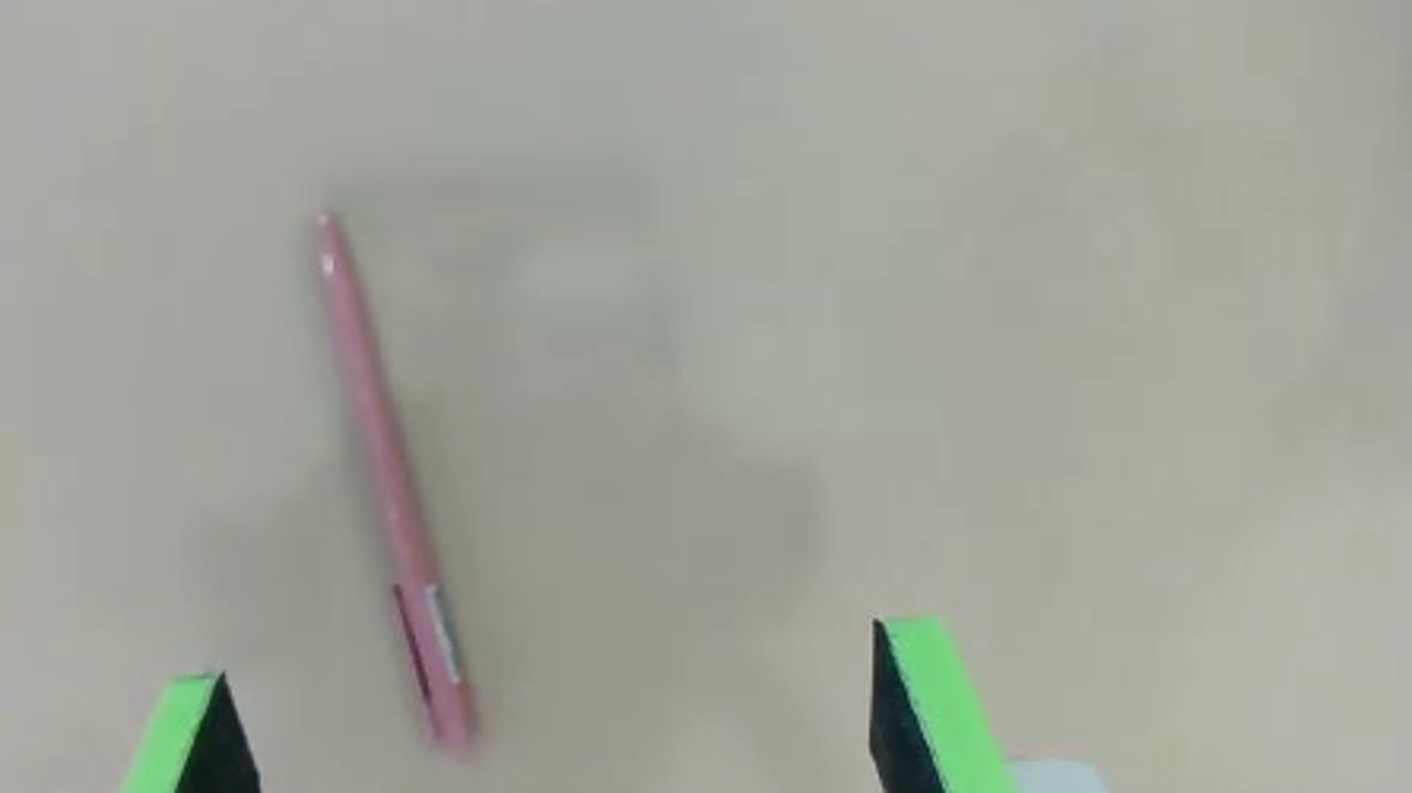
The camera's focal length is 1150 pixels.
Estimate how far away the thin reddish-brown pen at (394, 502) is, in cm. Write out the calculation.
Physical size ~ 14.4 cm
Edges: (321, 214), (457, 745)
Size in pixels = sqrt((457 - 321)**2 + (745 - 214)**2) = 548 px
Depth = focal length * physical size / size in pixels = 1150 * 14.4 / 548 = 30.2 cm
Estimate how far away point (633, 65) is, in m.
0.292
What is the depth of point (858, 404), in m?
0.292
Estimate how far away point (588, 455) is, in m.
0.295
